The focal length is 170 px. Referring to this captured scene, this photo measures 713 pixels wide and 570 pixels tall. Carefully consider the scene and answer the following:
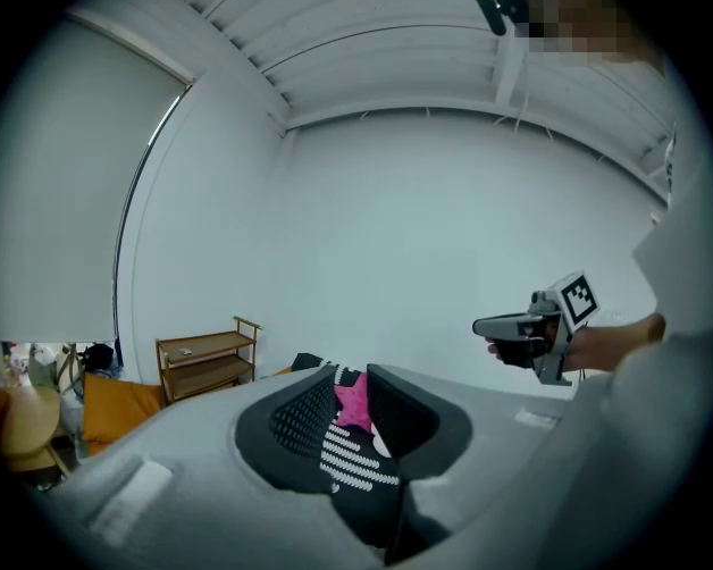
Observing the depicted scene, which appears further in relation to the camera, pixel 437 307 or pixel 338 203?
pixel 338 203

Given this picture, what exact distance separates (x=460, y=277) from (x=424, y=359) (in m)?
0.58

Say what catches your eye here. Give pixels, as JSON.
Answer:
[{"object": "blanket", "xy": [340, 446]}]

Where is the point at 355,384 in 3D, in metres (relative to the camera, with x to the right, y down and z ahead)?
(-0.004, 0.624, 0.988)

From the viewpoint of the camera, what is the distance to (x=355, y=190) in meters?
1.24

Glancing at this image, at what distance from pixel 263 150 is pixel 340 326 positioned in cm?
178.3

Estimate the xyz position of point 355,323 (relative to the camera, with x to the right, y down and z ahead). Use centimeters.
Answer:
(-0.4, 26.7, 118.2)

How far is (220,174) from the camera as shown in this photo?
99.5cm

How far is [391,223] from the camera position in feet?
3.76

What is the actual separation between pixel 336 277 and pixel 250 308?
95.8 centimetres

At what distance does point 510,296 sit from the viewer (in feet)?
2.87

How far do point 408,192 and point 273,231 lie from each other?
1.22 meters

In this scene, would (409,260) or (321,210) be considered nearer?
(409,260)

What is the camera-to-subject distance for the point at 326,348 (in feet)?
4.07

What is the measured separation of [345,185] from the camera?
50.23 inches

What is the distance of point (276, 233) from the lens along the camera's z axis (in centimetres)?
146.3

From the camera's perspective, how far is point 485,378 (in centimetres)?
88.8

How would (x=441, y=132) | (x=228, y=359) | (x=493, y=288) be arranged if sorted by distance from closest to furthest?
(x=493, y=288)
(x=441, y=132)
(x=228, y=359)
